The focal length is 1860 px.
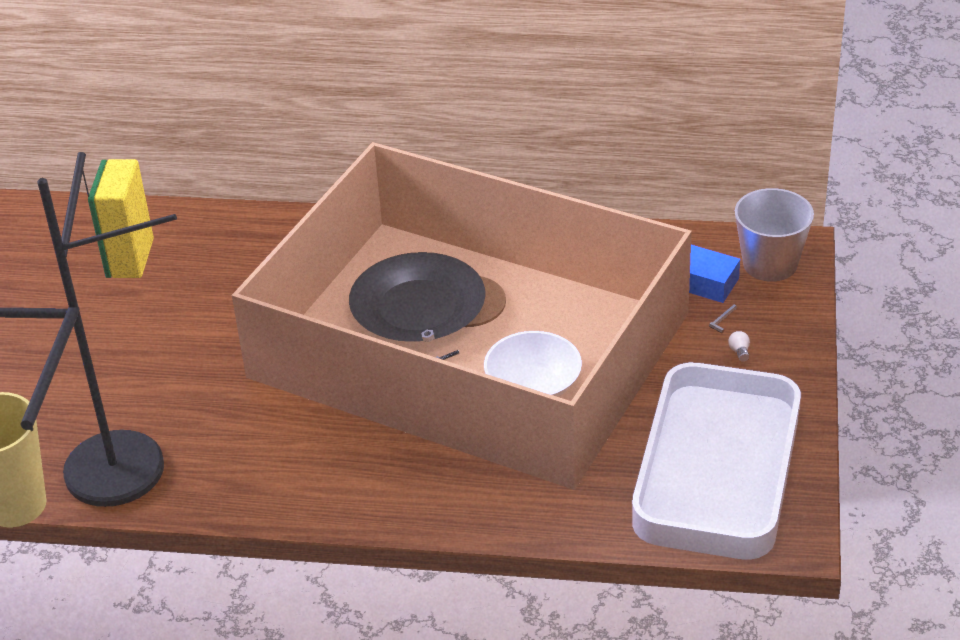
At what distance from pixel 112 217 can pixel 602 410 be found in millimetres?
534

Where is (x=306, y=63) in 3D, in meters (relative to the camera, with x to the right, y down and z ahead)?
(-0.239, -0.353, 2.561)

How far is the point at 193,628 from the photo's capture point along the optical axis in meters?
2.884

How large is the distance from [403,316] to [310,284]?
0.373 feet

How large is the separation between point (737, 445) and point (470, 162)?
0.835m

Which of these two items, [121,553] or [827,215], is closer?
[121,553]

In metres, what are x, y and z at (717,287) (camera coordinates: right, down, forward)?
(0.268, -0.037, 2.099)

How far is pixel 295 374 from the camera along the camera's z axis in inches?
78.93

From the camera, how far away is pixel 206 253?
221.7 centimetres

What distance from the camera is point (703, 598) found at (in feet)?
9.461

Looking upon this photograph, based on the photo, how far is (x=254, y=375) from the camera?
2041mm

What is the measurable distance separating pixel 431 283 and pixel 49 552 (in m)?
1.162

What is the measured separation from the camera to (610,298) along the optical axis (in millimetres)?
2119

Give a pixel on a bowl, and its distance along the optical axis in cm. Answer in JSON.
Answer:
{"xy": [535, 361], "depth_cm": 203.6}

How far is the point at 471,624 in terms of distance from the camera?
286.5cm

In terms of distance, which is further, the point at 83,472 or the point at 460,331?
the point at 460,331

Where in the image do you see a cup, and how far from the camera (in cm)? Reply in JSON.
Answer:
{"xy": [772, 232], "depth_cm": 216.5}

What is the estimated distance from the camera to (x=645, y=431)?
1.962 m
